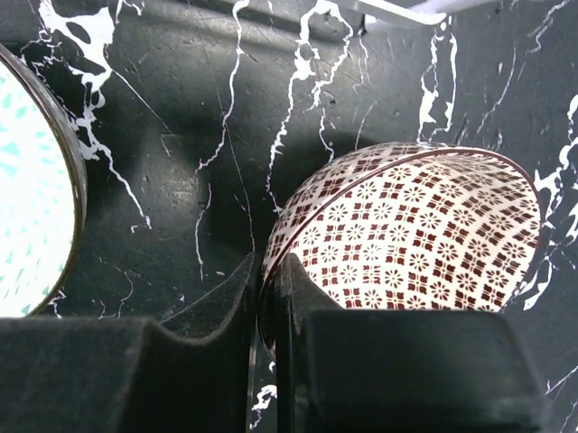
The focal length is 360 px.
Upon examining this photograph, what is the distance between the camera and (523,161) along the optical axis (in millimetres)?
195

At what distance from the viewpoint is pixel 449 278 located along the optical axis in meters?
0.173

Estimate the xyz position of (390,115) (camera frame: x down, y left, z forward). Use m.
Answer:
(-0.051, -0.050, 0.175)

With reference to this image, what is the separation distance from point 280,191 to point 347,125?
0.046 metres

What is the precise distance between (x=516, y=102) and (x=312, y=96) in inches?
4.26

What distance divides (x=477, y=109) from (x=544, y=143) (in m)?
0.048

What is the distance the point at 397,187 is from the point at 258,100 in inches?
3.02

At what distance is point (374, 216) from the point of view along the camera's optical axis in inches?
7.08

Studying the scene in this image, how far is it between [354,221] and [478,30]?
108mm

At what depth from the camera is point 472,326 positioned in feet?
0.111

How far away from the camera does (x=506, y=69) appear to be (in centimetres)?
17.5

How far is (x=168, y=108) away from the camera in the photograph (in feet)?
0.520

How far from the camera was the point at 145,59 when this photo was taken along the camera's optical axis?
150 mm

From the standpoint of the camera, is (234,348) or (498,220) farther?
(498,220)

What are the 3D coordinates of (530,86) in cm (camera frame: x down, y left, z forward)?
(-6.9, -12.4, 18.0)

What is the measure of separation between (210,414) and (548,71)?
0.216m

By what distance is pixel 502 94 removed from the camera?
17.9 centimetres

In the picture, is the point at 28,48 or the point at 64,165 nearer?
the point at 64,165

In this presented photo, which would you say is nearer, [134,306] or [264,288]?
[264,288]

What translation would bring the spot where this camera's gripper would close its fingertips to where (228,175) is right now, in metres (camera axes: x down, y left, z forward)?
(-0.038, 0.022, 0.024)

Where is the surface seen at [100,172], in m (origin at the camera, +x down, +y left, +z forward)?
(-0.022, 0.088, 0.164)

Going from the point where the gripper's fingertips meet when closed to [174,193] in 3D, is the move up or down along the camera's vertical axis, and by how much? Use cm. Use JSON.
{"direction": "up", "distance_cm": 3.0}

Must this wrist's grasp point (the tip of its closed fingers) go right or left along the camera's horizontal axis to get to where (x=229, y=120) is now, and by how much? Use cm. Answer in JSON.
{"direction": "left", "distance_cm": 2.0}

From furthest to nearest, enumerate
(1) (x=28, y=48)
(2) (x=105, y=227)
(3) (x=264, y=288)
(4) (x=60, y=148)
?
(2) (x=105, y=227) → (1) (x=28, y=48) → (3) (x=264, y=288) → (4) (x=60, y=148)

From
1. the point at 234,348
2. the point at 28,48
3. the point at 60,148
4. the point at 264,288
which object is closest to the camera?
the point at 234,348

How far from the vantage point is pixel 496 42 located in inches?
6.68

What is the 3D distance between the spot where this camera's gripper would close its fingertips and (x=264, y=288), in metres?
0.028
